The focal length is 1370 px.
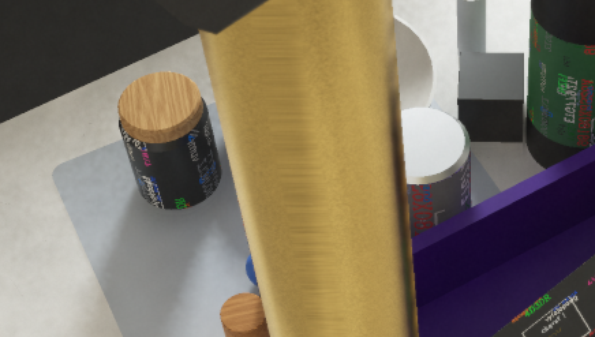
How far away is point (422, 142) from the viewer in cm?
99.6

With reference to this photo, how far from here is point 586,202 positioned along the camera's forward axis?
3.445ft

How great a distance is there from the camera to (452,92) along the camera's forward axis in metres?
1.173

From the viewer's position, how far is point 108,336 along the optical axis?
1053mm

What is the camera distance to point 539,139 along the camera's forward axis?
1090 mm

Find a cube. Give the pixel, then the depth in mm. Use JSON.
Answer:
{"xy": [491, 96], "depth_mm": 1094}

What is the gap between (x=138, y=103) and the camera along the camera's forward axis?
106.5 centimetres

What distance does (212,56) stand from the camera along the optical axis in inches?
15.78

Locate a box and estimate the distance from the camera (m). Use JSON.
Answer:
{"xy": [572, 329], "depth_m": 0.855}

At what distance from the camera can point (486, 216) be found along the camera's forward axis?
992mm

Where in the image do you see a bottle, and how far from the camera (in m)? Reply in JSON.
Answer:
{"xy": [588, 2], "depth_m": 0.947}
